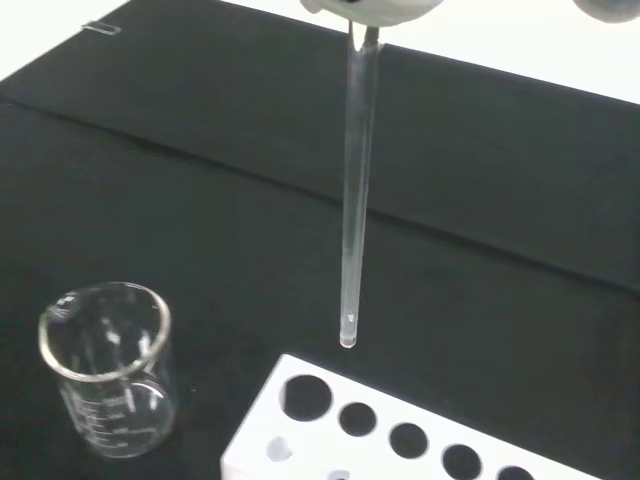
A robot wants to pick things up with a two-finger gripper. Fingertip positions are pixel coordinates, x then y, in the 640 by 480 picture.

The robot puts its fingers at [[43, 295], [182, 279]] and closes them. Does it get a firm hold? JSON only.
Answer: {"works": false, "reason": "misses"}

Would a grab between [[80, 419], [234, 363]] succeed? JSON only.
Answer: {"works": false, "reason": "slips"}

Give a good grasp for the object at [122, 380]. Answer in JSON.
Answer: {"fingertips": [[34, 382], [187, 333]]}

